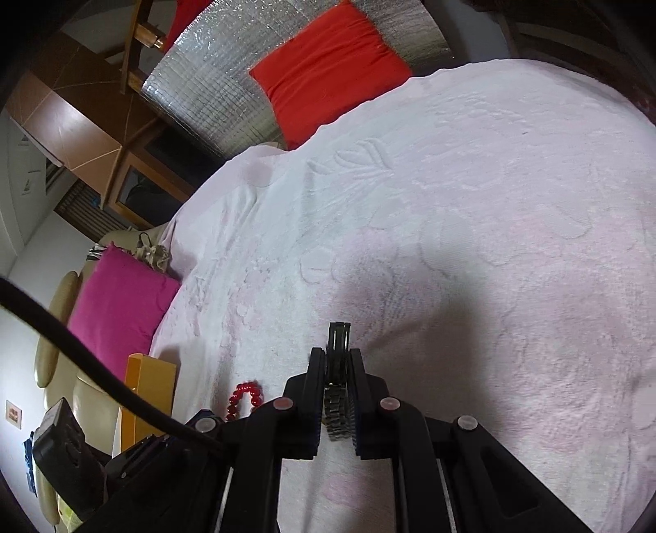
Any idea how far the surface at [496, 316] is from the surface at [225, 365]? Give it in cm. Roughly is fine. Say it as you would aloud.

twenty-six centimetres

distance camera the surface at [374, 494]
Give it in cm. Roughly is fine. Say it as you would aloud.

eleven centimetres

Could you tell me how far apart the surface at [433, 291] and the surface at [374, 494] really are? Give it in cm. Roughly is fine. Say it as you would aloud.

thirteen centimetres

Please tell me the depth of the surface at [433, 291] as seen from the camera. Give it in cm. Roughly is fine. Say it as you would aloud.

fifteen centimetres

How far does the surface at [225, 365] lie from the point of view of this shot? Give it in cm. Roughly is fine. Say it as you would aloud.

twenty-six centimetres

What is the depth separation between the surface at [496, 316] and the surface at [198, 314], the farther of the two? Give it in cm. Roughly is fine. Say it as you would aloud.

twenty-four centimetres

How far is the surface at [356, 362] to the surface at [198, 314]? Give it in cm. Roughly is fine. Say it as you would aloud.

thirty-five centimetres

